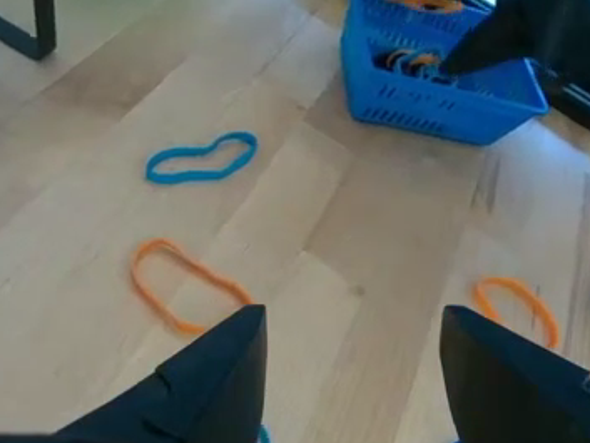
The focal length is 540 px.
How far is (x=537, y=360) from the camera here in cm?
7.9

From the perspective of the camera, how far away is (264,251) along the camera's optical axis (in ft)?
1.069

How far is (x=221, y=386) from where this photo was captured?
70 mm

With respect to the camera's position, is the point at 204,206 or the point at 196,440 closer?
the point at 196,440

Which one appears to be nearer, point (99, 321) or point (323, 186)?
point (99, 321)

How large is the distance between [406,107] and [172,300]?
223 millimetres

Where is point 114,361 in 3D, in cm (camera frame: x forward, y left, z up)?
(26.2, 8.8, -6.8)

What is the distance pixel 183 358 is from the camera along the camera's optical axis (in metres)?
0.078

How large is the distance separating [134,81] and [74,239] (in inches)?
5.10

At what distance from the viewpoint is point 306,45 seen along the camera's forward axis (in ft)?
1.476

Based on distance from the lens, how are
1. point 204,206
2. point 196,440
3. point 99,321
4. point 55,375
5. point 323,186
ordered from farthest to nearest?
point 323,186
point 204,206
point 99,321
point 55,375
point 196,440

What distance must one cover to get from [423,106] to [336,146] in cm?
7.0

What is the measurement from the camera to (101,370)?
0.845ft

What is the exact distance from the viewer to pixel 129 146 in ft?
1.100

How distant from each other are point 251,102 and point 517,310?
0.773 ft

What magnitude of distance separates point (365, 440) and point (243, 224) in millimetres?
141

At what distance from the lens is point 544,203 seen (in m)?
0.441

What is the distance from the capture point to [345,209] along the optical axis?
1.196ft

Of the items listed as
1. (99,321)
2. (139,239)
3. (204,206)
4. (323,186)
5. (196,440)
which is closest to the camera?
(196,440)

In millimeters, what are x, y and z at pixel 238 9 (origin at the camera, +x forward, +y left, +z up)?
(446, 46, 173)

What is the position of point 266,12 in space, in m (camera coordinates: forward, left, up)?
(0.456, 0.024, 0.174)

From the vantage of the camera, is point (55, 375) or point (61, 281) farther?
point (61, 281)

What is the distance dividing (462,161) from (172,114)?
0.229m
